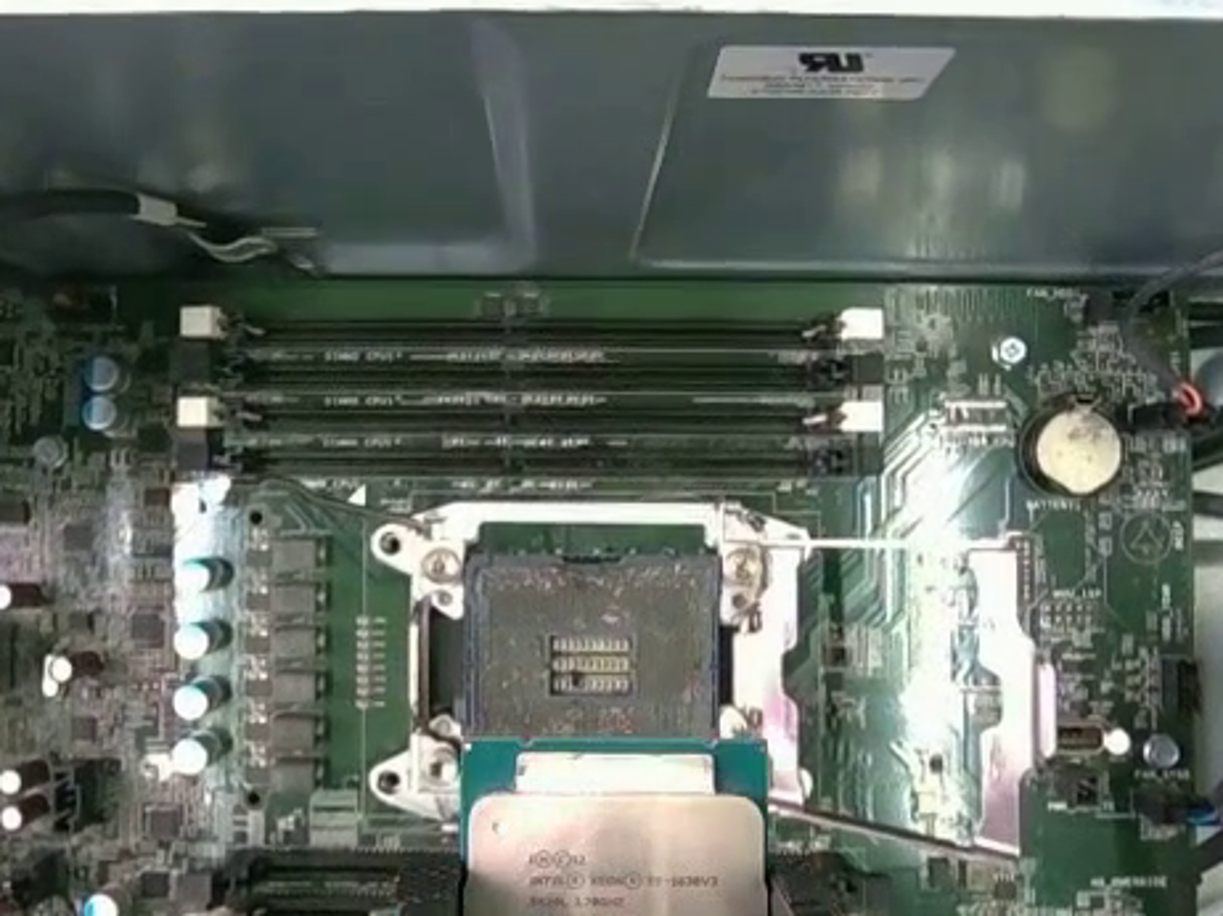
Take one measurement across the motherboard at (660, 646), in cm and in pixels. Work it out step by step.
Real size ≈ 28.0 cm
Endpoints: (9, 670), (1191, 627)
Size in pixels = √((1191 - 9)² + (670 - 627)²) = 1183 px
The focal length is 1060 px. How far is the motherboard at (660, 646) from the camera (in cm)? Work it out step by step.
Depth = focal length × real size / size in pixels = 1060 × 28.0 / 1183 = 25.1 cm
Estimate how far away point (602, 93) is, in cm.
14.8
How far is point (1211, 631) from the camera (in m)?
0.260
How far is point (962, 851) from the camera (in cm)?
23.5
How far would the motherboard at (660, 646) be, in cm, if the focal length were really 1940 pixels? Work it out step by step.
Depth = focal length × real size / size in pixels = 1940 × 28.0 / 1183 = 45.9 cm
